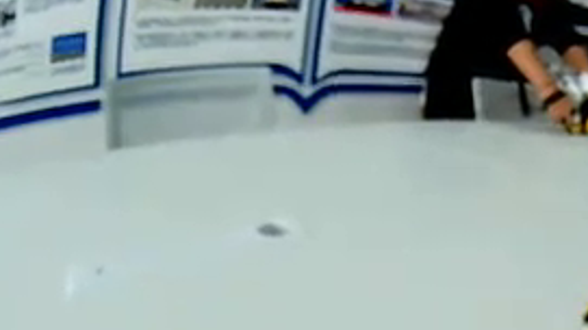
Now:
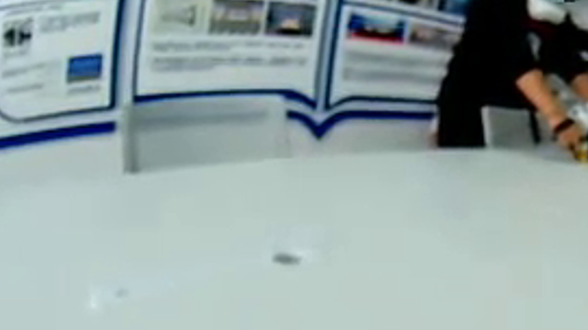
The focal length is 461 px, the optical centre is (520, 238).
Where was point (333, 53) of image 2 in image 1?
[320, 26]
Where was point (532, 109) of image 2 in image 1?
[522, 81]
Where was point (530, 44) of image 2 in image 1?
[522, 15]
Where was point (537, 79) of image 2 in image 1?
[528, 50]
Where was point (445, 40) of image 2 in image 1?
[434, 13]
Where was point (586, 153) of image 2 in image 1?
[578, 125]
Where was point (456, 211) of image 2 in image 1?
[447, 184]
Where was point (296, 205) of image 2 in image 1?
[283, 179]
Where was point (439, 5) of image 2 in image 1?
out of view
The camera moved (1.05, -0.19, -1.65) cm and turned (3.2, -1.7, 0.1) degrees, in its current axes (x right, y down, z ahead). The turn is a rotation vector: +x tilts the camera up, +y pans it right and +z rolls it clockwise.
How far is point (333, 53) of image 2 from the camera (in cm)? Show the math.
In image 1: (320, 26)
Lens distortion: too large to triangulate
Depth ≈ 207.9 cm
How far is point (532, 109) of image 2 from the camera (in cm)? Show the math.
In image 1: (522, 81)
Lens distortion: too large to triangulate
Depth ≈ 173.7 cm
